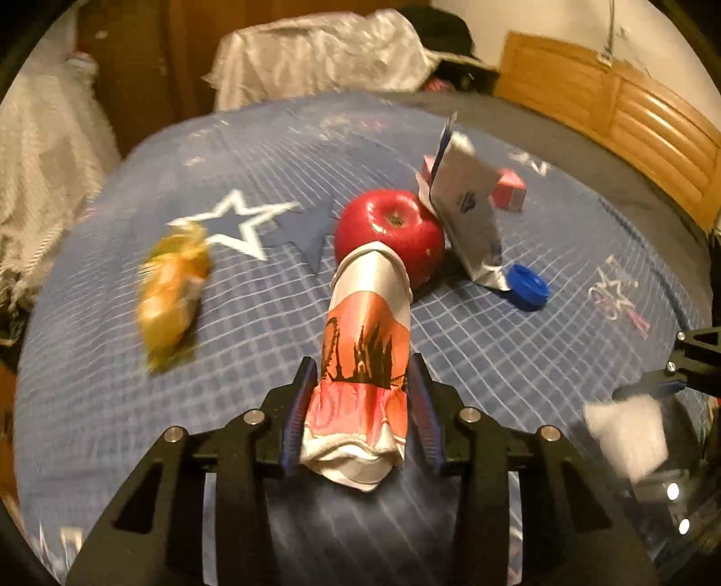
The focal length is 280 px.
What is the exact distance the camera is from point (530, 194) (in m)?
0.310

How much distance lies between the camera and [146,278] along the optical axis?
0.474ft

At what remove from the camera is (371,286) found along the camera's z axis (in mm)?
101

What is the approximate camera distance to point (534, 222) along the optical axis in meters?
0.259

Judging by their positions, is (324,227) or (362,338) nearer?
(362,338)

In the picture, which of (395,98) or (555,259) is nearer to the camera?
(555,259)

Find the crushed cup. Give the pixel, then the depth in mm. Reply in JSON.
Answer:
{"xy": [365, 361], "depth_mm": 92}

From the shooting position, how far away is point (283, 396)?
0.085 metres

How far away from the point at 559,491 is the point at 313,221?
24.3 centimetres

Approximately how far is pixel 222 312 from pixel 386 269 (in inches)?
4.71

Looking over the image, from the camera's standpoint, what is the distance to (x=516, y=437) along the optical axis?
0.064m

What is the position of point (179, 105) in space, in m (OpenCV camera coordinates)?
(-1.133, -1.220, 1.089)

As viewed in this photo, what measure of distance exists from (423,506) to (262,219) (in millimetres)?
251

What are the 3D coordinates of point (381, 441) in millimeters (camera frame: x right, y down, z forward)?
(6, 44, 80)

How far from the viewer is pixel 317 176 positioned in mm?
301

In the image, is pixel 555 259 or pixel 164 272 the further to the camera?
pixel 555 259

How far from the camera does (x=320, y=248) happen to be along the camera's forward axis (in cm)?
21.0

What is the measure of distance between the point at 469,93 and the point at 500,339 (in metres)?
1.605
